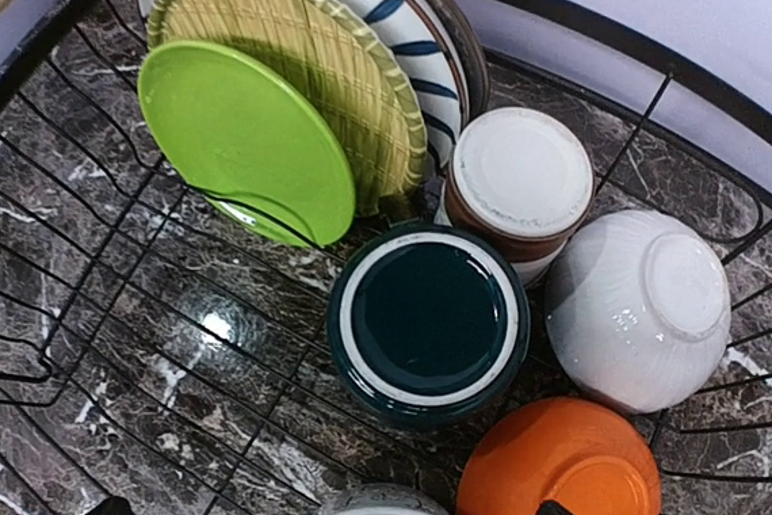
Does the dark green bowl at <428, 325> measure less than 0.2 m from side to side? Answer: Yes.
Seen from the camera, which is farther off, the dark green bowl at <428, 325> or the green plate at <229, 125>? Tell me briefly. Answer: Farther: the green plate
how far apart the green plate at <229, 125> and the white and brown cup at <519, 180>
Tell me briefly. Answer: 0.158 m or so.
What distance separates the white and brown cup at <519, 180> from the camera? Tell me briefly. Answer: Close to 0.183 m.
